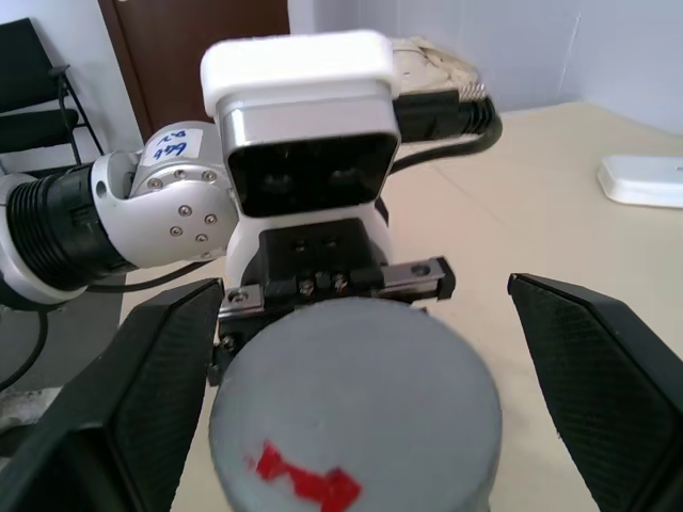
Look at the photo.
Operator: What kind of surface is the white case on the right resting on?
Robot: A beige tabletop
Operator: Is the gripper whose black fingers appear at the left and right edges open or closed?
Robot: Open
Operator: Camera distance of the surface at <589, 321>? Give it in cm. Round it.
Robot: 7 centimeters
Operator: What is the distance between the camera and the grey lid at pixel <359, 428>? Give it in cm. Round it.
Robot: 7 centimeters
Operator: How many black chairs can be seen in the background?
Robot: There is one black chair.
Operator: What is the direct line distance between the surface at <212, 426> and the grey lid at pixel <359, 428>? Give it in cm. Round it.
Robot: 3 centimeters
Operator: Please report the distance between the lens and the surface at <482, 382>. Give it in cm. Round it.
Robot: 8 centimeters
